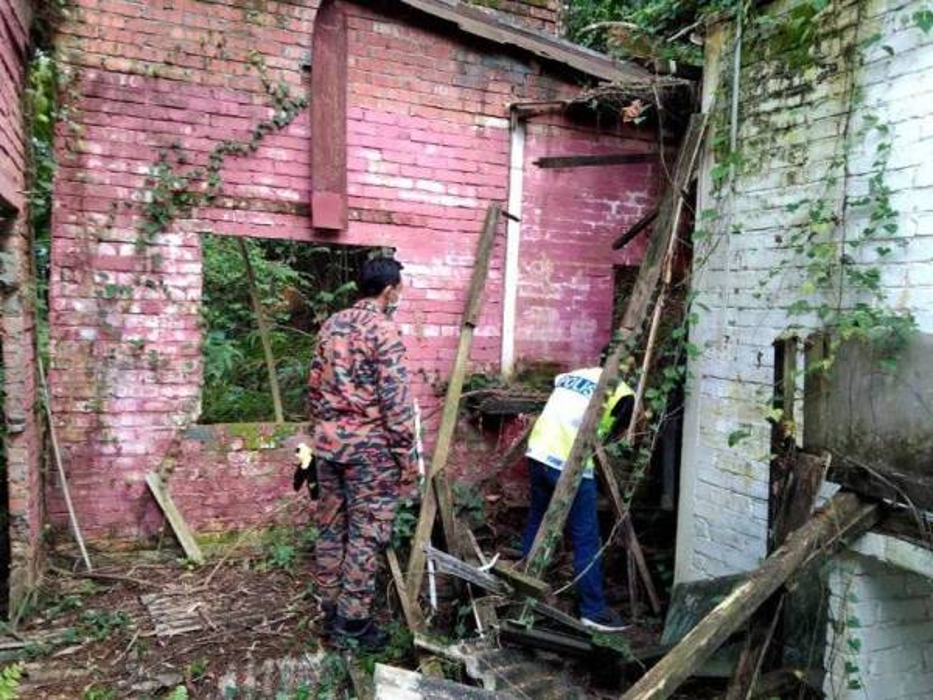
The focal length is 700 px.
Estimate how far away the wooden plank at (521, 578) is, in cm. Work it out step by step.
Opposite edges: (494, 566), (548, 596)
Actual size ≈ 30.9 cm
Size in the image = √((548 − 494)² + (596 − 566)²) = 62 px
Depth = focal length × actual size / size in the image = 700 × 30.9 / 62 = 348.9 cm
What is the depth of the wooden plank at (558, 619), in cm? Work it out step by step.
Opposite edges: (529, 602), (593, 632)
Actual size ≈ 33.4 cm
Size in the image = √((593 − 529)² + (632 − 602)²) = 71 px
Depth = focal length × actual size / size in the image = 700 × 33.4 / 71 = 329.3 cm
